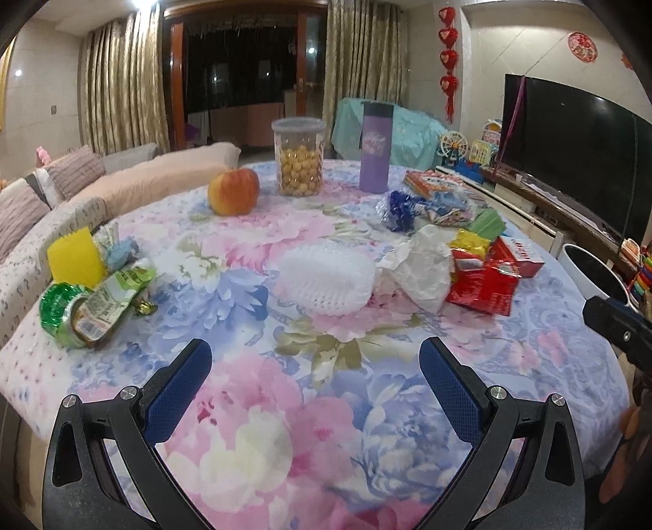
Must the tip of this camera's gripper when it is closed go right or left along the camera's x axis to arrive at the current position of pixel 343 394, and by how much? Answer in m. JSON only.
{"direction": "right", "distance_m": 0.021}

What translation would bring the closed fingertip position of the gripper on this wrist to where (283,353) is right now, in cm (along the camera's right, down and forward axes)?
(-2.3, 3.2, 5.8)

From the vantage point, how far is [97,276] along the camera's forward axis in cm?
23.2

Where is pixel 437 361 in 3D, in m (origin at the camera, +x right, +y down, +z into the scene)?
(0.051, 0.038, 0.089)

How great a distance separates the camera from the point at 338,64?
6.452ft

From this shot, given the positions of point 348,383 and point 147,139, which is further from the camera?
point 147,139

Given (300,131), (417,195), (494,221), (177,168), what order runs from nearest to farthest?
(494,221) < (300,131) < (417,195) < (177,168)

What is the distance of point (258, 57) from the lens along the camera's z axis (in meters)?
2.488

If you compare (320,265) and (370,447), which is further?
(320,265)

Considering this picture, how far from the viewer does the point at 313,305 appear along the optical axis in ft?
0.693

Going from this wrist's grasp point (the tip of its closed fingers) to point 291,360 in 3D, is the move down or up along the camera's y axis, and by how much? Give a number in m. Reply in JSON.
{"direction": "down", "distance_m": 0.036}

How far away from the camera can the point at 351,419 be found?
14.3 centimetres

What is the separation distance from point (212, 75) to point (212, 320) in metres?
3.794

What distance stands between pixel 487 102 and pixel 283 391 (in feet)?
7.786

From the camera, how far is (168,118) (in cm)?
202.0

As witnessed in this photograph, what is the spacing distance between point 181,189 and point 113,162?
132.1 cm

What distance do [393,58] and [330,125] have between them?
1.194 metres

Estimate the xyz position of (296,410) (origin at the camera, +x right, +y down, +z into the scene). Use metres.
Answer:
(-0.011, 0.095, 0.148)

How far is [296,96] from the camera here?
7.520ft

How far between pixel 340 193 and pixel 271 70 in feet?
11.305

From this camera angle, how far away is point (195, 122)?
2917 millimetres

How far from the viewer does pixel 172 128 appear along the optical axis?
210.6cm

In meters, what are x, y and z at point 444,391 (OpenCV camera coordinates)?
(0.051, 0.048, 0.080)

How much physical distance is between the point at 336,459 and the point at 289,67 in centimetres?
387.9

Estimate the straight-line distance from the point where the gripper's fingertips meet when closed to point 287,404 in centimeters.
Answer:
6.4

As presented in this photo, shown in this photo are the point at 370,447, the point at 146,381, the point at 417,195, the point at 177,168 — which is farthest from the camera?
the point at 177,168

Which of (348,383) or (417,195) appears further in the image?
(417,195)
